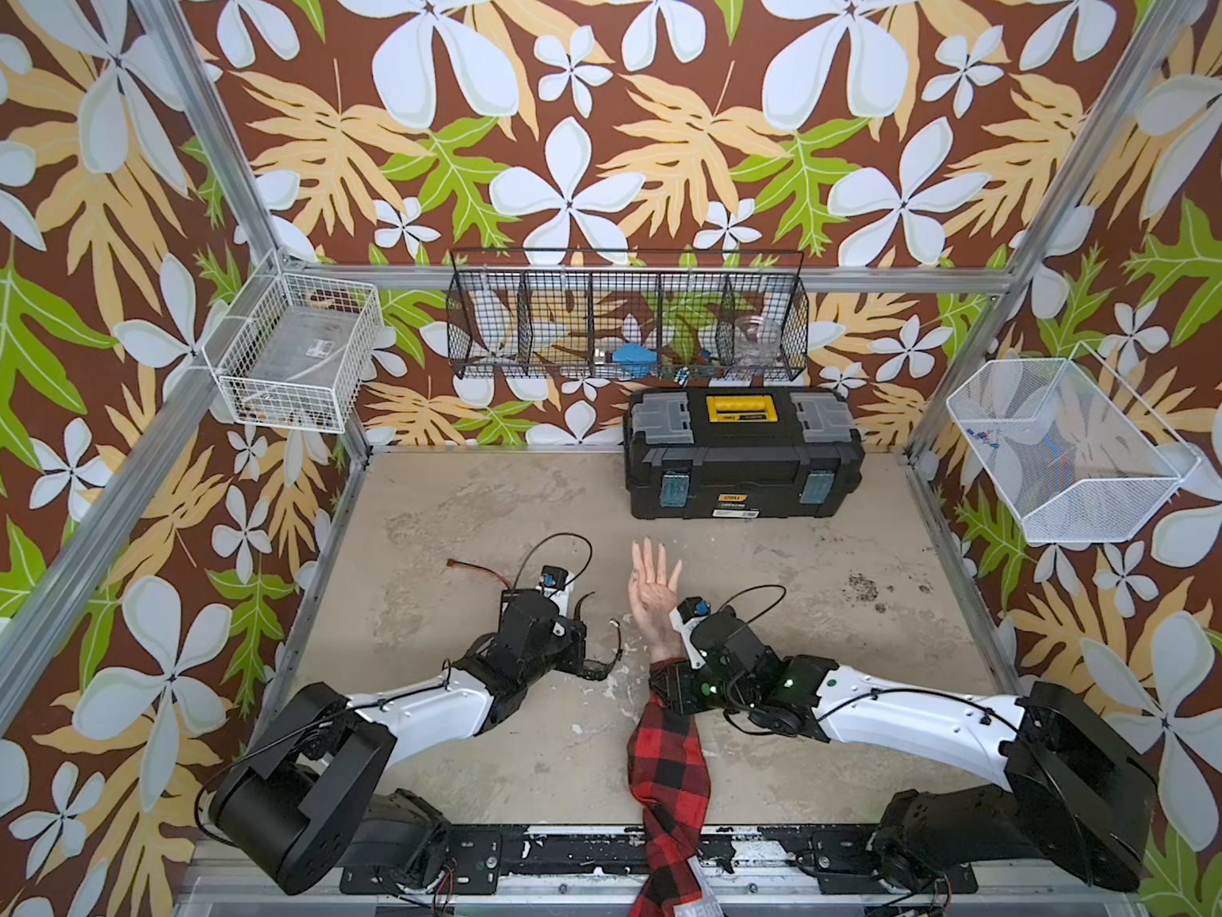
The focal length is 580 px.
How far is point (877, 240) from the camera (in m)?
0.922
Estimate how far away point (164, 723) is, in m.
0.711
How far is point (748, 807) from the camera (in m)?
0.805
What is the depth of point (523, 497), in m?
1.157
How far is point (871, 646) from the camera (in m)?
0.957
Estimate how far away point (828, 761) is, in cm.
84.1
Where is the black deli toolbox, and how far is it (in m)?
(694, 451), 0.986 m
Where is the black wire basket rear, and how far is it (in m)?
(557, 316), 0.996 m
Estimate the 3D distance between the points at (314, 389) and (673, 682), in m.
0.609
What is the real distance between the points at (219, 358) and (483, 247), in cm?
41.4
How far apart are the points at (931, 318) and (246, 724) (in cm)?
131.8
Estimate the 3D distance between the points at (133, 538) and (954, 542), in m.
1.312
